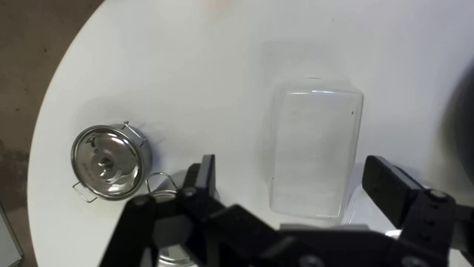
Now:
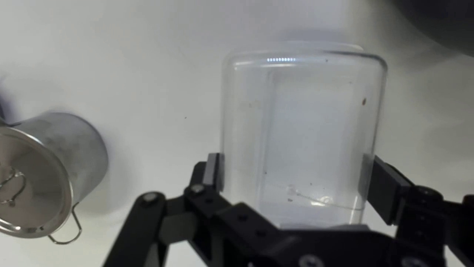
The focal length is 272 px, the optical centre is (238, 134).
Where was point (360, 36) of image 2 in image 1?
[430, 175]
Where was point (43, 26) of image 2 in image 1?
[204, 114]
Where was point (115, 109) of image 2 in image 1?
[236, 178]
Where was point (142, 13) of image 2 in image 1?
[278, 123]
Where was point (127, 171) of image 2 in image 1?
hidden
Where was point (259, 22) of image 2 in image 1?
[359, 149]
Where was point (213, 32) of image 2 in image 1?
[325, 147]
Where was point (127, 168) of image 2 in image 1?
hidden
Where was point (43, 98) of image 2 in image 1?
[186, 159]
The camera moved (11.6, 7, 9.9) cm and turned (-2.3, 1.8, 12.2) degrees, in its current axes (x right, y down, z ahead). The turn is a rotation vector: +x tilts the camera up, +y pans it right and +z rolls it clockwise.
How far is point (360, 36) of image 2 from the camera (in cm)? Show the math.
Match in image 1: (430, 175)
Lens distortion: small
Corrected for the turn = (430, 175) rotated by (2.3, -1.8, -12.2) degrees = (420, 124)
Disparity in y = 124 - 36 = 88 px
Pixels from centre = 124 - 134 = -10 px
Depth = (focal length * move down - pixels from centre * move ahead) / disparity = (272 * 7 - (-10) * 9.9) / 88 = (1904 - (-99)) / 88 = 2003 / 88 = 22.8 cm
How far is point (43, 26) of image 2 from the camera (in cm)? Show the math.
Match in image 1: (204, 114)
Lens distortion: small
Corrected for the turn = (204, 114) rotated by (2.3, -1.8, -12.2) degrees = (191, 112)
Disparity in x = 191 - 43 = 148 px
Pixels from centre = 191 - 238 = -47 px
Depth = (focal length * move right - pixels from centre * move ahead) / disparity = (272 * 11.6 - (-47) * 9.9) / 148 = (3155.2 - (-465.3)) / 148 = 3620.5 / 148 = 24.5 cm
